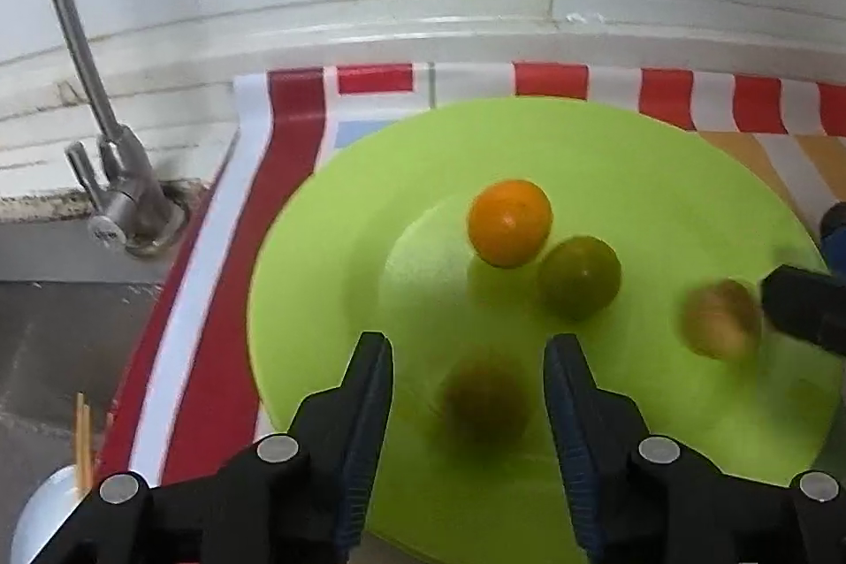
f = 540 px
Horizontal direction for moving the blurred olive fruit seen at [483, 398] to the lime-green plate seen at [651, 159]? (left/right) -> Right
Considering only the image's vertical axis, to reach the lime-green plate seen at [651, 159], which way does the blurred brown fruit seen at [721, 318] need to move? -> Up
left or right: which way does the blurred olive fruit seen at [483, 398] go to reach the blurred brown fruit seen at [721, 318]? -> Right
